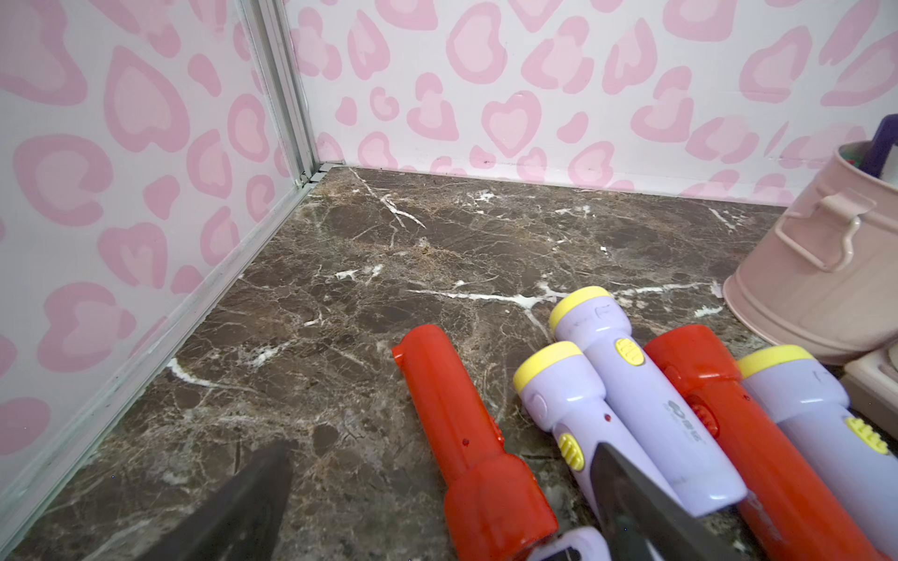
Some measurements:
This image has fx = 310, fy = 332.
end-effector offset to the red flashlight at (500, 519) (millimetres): right: 25, down: 53, forward: 11
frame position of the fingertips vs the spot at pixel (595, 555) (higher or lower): higher
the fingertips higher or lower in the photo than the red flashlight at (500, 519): higher
